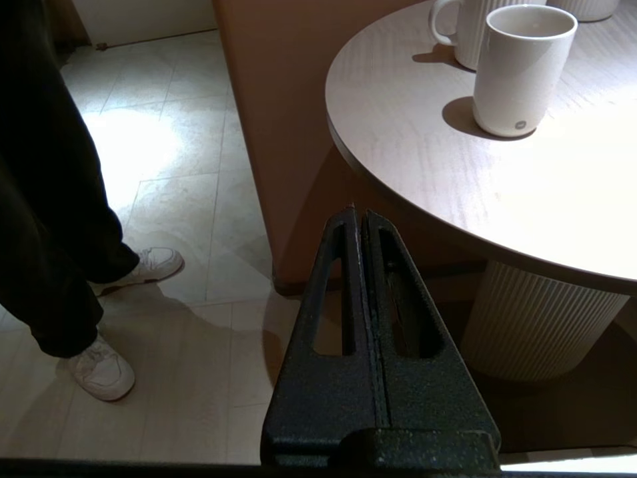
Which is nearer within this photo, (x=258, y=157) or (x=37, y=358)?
(x=258, y=157)

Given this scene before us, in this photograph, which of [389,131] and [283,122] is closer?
[389,131]

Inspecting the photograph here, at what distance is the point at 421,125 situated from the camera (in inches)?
18.17

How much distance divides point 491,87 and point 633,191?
0.153 meters

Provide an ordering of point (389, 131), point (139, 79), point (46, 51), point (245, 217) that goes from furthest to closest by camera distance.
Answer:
point (139, 79), point (245, 217), point (46, 51), point (389, 131)

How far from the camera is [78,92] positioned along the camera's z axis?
214.2 centimetres

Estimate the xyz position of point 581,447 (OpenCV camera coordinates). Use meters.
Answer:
(0.550, 0.437, 0.891)

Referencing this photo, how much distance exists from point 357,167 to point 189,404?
2.720 feet

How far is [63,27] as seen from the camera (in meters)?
2.467

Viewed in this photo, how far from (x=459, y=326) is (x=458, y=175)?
79.9 centimetres

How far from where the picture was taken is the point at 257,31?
73.1cm

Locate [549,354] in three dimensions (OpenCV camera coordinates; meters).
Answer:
(0.460, 0.229, 0.852)

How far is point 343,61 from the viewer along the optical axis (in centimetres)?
57.7

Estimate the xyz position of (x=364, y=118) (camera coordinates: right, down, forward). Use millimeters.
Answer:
(50, -133, 480)

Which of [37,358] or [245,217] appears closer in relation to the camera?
[37,358]

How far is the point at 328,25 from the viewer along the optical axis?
73.2 centimetres

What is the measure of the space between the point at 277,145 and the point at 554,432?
84.9cm

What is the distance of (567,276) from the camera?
1.062ft

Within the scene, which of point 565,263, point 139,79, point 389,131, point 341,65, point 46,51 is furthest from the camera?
point 139,79

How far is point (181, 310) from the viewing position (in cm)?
121.0

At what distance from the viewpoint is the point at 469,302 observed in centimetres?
116.0

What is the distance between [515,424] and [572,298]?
1.194ft

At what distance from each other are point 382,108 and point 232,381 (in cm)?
80.3
